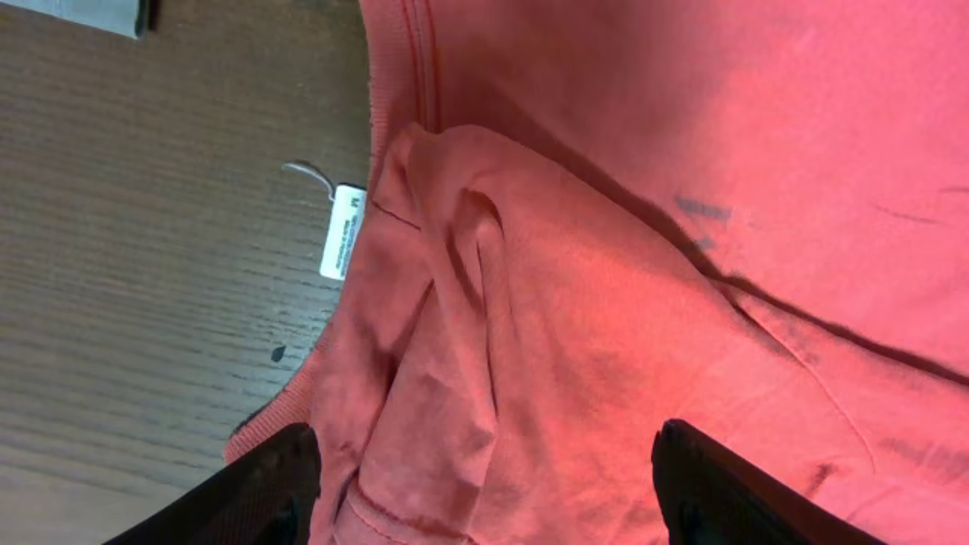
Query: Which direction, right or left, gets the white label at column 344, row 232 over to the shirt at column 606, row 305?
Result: right
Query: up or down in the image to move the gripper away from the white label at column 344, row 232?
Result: down
